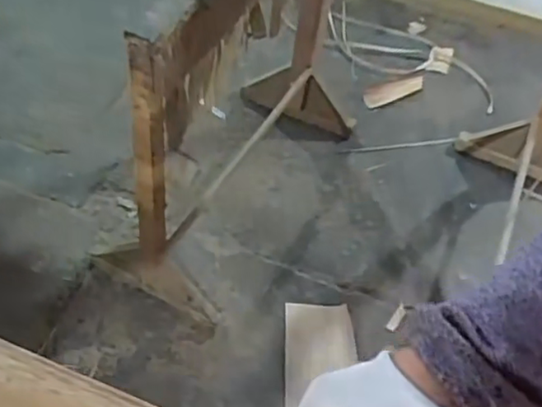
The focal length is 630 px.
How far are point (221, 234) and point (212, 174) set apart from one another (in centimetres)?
19.8

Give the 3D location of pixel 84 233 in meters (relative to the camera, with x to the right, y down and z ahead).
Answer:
(-0.466, 0.075, 1.550)

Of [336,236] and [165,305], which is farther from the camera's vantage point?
[336,236]

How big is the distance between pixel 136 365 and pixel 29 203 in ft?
1.796

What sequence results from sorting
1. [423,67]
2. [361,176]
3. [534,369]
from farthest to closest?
[423,67] → [361,176] → [534,369]

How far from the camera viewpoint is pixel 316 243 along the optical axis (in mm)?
1598

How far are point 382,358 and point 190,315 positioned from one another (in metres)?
1.037

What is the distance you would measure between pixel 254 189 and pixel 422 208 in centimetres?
46.1

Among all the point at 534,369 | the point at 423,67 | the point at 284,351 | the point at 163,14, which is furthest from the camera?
the point at 423,67

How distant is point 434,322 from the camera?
36.2 cm

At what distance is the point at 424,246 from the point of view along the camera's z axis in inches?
65.98

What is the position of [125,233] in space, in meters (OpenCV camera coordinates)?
(-0.374, 0.077, 1.603)

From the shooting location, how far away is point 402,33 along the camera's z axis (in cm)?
226.2

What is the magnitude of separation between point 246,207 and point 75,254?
17.64 inches

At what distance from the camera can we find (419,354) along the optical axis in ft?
1.218

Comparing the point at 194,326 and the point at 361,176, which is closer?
the point at 194,326

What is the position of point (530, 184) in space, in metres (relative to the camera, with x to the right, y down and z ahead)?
(0.662, -0.046, 1.700)

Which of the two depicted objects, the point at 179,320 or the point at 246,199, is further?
the point at 246,199

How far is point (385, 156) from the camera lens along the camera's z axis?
6.109 ft

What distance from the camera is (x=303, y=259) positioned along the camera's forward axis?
1550 millimetres

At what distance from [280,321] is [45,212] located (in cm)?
65.4

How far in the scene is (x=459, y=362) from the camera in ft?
1.157

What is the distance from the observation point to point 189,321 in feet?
4.653
